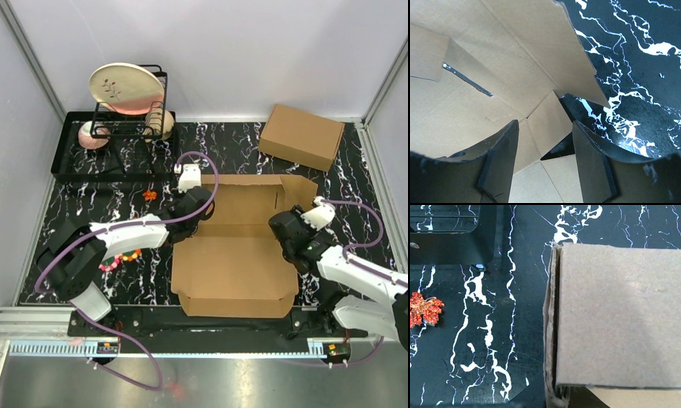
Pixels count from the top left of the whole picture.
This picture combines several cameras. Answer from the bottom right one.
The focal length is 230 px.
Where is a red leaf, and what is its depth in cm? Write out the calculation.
Position in the image: (419, 308)
Opposite edges: (416, 292), (423, 322)
Size in the image = sqrt((423 - 416)**2 + (322 - 292)**2) = 31 px
Actual size ~ 3.4 cm
Distance = focal length * actual size / size in the image = 230 * 3.4 / 31 = 25.2 cm
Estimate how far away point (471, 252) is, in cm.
21.4
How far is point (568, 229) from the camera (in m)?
0.269
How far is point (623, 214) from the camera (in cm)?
27.6
